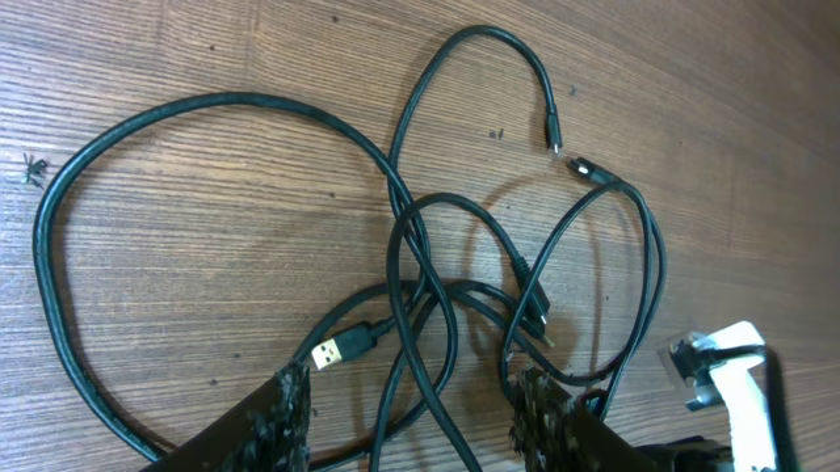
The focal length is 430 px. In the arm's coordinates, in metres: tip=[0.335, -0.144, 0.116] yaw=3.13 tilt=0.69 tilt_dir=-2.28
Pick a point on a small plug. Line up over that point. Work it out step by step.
Small plug: at (584, 168)
Going straight down, the gripper lands at: (294, 316)
Gap right in the image ≈ 0.195 m
Gap up in the image ≈ 0.094 m
Image right, in the arm's axes = (cos(yaw), sin(yaw)) = (cos(3.13), sin(3.13)) = (-1.000, 0.012)
Image up, in the arm's axes = (-sin(yaw), cos(yaw)) = (-0.012, -1.000)
Move = gap right · image right + gap up · image up = 0.195 · (-1.000, 0.012) + 0.094 · (-0.012, -1.000) = (-0.196, -0.092) m
Target = tip + move = (0.335, -0.144) + (-0.196, -0.092) = (0.139, -0.236) m
Length of the move = √((-0.196)² + (-0.092)²) = 0.217 m
Lined up to begin with (within 0.02 m)? 0.217 ≥ 0.02, so no
